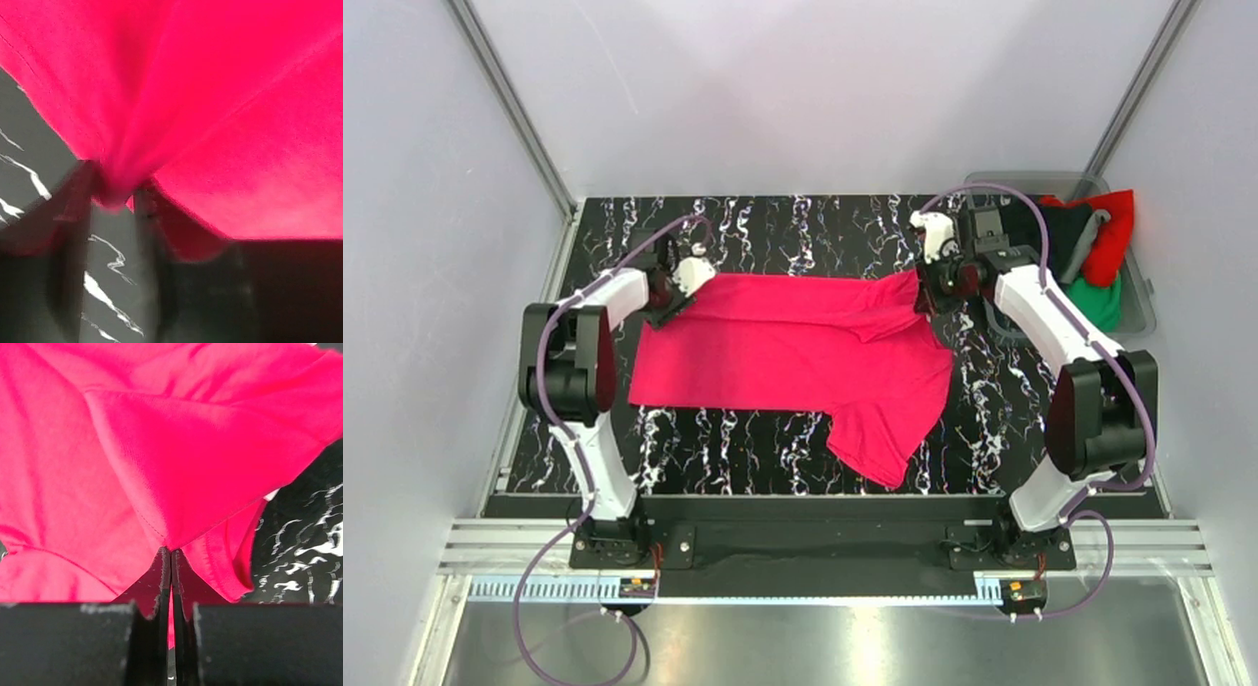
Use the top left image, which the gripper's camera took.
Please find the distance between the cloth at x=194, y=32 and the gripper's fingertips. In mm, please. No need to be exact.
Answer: 63
